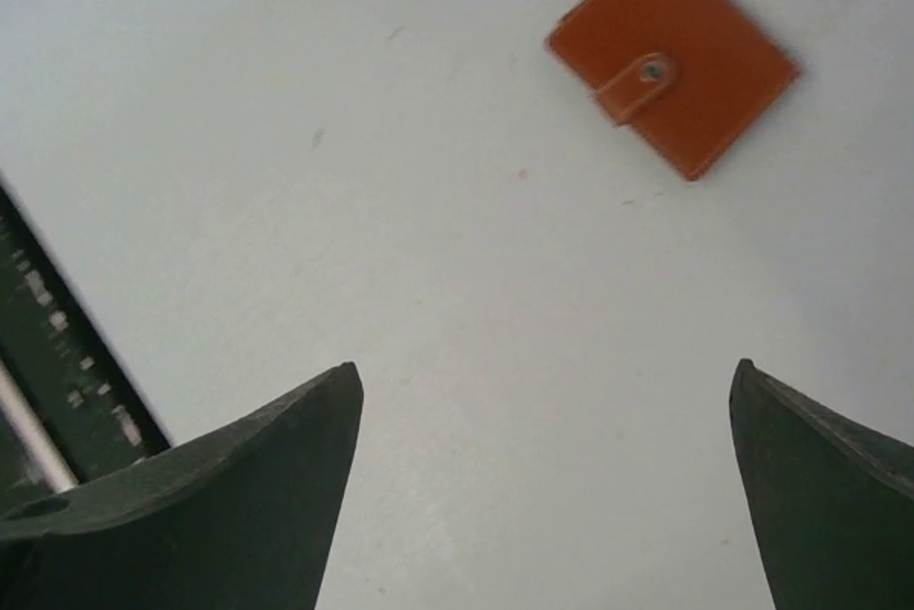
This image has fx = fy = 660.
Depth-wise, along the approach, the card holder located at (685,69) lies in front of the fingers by 8.3 inches.
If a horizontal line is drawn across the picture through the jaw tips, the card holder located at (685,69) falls above it.
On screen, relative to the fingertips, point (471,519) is lower.
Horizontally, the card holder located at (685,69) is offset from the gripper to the right.
